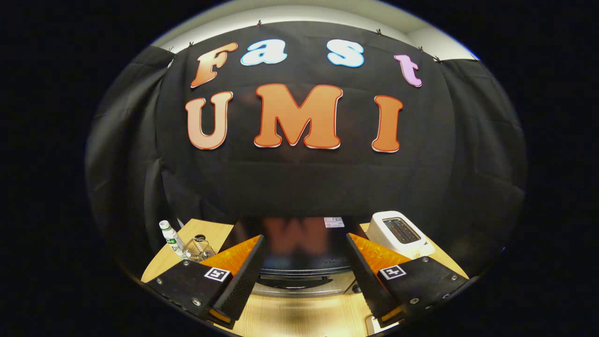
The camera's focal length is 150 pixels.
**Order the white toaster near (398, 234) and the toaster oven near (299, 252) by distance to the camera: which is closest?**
toaster oven

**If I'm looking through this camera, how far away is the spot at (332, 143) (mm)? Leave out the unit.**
585

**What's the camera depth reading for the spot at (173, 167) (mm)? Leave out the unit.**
636

